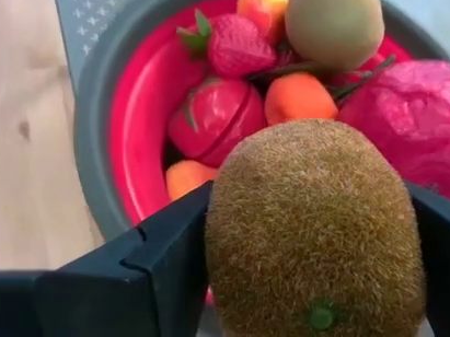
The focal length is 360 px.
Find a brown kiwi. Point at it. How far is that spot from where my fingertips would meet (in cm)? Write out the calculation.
Where the fingertips would meet: at (314, 199), depth ≈ 10.9 cm
Brown kiwi: at (312, 233), depth ≈ 7.2 cm
Forward = object depth - fingertip depth = 7.2 - 10.9 = -3.7 cm
Right of the fingertips ≈ -0.4 cm
Down from the fingertips ≈ 0.1 cm
Total distance = sqrt(forward^2 + right^2 + down^2) = sqrt((-3.7)^2 + (-0.4)^2 + 0.1^2) = 3.7 cm
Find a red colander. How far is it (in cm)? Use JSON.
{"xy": [145, 96], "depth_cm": 17.5}
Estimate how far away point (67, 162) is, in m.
0.33
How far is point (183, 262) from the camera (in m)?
0.07
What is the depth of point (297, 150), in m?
0.08
